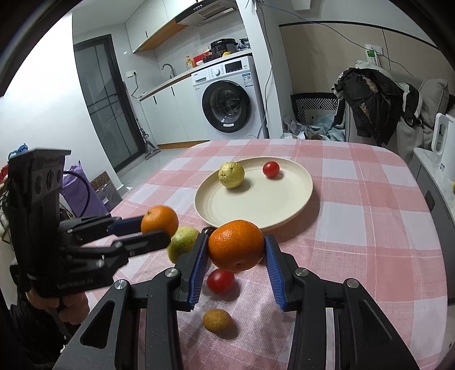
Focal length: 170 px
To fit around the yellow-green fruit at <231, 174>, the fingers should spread 5 cm.
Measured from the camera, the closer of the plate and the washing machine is the plate.
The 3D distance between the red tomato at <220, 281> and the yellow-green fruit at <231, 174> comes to 18 cm.
